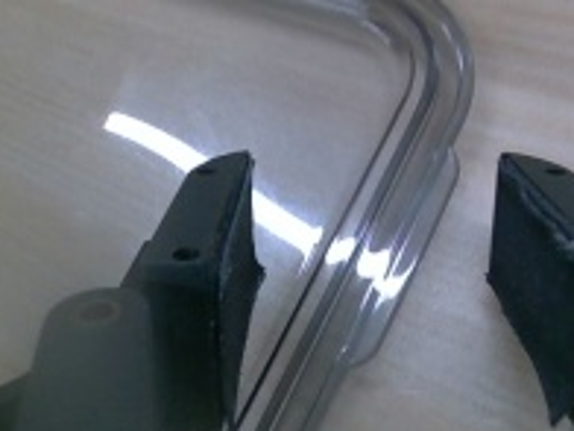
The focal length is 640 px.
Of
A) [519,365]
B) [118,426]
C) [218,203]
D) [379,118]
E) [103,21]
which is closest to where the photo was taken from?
[118,426]

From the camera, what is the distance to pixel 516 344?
111 mm

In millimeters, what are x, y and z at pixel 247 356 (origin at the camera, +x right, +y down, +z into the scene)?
(-7, 26, 121)

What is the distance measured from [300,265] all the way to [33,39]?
0.097 metres

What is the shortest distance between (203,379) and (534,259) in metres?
0.044

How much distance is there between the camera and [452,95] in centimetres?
13.1

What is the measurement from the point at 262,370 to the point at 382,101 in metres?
0.060

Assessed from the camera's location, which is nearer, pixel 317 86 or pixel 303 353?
pixel 303 353

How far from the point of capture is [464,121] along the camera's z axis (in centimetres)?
12.8

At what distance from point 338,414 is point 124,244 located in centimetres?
5.6

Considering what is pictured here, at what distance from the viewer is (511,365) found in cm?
11.0

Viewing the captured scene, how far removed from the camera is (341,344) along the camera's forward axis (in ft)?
0.386

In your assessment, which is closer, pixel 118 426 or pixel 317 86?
pixel 118 426

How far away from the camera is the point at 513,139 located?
4.90 inches

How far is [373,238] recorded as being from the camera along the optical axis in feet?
0.405

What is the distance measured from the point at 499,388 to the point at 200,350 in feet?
0.195

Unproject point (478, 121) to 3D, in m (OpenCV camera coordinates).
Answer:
(0.039, -0.019, 0.128)

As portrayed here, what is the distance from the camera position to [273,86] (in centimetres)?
14.2

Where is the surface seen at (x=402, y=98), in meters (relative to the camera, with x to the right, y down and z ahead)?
(0.025, -0.025, 0.133)

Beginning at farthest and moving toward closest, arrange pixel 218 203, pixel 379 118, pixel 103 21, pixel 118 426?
pixel 103 21
pixel 379 118
pixel 218 203
pixel 118 426

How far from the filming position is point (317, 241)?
0.126 meters

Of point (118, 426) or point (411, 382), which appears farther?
point (411, 382)
